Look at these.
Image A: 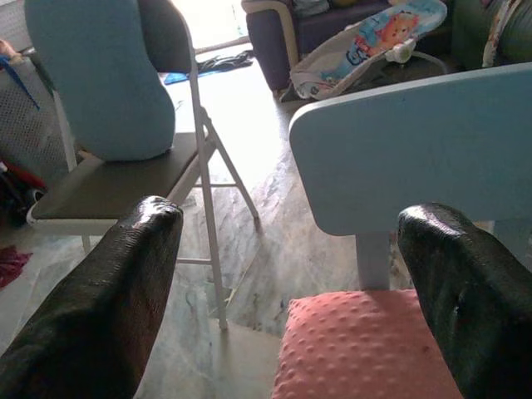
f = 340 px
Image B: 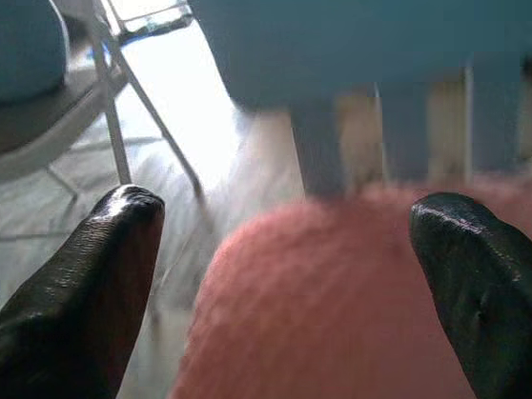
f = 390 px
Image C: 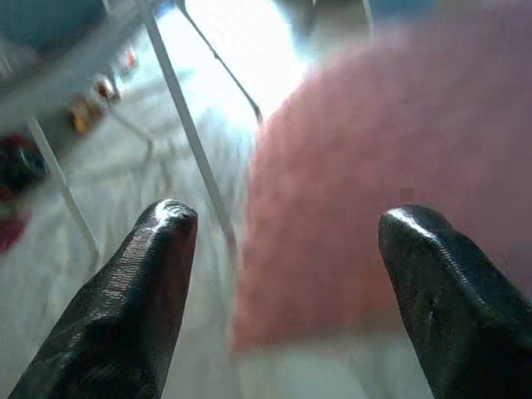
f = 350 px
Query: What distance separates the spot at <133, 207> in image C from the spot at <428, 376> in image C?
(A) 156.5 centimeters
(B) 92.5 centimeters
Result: (B)
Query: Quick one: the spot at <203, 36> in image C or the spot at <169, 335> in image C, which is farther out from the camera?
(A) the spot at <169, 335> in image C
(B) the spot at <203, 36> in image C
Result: (B)
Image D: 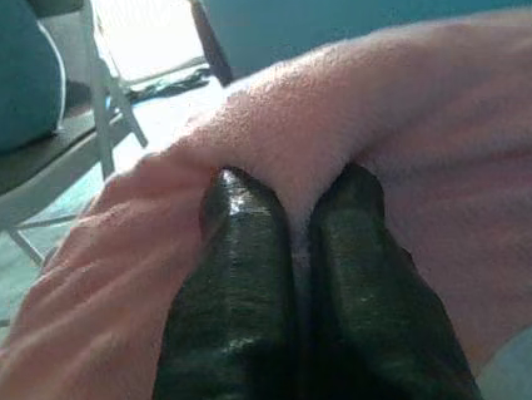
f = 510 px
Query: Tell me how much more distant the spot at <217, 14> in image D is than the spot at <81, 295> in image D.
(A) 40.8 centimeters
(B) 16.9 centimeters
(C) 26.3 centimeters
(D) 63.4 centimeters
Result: (C)
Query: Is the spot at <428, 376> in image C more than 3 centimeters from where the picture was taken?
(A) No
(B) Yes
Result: (B)
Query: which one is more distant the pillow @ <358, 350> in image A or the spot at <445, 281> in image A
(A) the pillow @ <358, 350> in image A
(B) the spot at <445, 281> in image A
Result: (A)
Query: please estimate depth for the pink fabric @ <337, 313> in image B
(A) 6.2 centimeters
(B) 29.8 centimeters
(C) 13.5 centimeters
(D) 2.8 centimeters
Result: (B)
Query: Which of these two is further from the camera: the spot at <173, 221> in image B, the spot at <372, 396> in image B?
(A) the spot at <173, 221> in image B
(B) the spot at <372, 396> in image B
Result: (A)
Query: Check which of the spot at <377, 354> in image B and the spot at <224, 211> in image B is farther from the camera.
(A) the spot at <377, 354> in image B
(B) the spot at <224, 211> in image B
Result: (B)
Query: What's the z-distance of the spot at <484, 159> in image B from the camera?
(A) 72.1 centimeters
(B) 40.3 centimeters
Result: (B)
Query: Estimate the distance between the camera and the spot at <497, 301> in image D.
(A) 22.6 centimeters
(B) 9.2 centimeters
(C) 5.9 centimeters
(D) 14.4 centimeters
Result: (B)
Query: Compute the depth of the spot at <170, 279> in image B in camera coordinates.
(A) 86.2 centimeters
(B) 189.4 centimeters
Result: (A)
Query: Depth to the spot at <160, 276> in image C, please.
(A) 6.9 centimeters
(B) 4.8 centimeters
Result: (A)
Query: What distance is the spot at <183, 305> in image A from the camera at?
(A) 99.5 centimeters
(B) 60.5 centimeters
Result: (A)
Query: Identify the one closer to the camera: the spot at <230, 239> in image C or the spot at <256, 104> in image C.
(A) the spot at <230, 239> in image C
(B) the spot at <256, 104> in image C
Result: (A)
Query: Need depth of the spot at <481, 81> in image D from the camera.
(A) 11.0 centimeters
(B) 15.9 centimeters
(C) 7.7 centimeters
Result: (A)
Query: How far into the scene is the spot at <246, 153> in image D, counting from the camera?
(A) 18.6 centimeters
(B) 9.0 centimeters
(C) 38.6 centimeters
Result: (B)
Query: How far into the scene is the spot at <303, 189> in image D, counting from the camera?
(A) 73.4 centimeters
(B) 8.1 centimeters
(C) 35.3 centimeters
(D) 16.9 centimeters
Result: (B)
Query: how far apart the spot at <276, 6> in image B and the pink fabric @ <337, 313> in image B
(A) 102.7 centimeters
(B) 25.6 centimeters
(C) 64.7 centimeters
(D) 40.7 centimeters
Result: (B)
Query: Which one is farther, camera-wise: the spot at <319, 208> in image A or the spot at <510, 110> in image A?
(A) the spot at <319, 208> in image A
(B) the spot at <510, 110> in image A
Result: (A)
